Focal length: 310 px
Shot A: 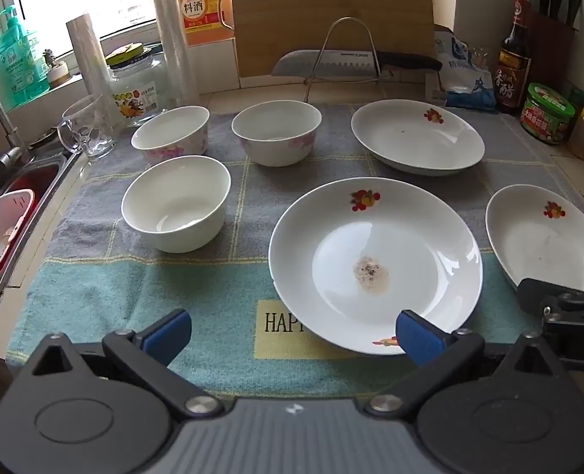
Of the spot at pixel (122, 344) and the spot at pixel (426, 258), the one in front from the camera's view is the spot at pixel (122, 344).
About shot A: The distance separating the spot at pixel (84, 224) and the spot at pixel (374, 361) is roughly 363 mm.
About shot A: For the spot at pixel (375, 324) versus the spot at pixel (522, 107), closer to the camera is the spot at pixel (375, 324).
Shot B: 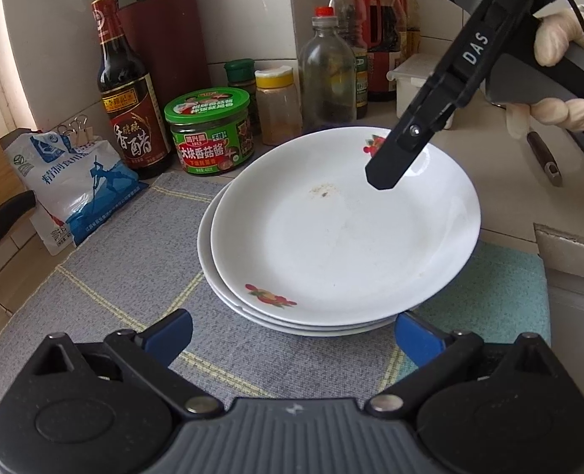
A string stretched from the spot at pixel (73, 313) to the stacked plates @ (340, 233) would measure 237 mm.
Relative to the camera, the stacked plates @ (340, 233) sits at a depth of 229 mm.
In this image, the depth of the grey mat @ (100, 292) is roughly 237 mm.
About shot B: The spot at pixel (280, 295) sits 189 mm from the camera.
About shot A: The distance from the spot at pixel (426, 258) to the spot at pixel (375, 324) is 86 mm.
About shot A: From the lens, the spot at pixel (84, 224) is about 336 mm away.
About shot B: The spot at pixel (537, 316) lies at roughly 174 mm from the camera.
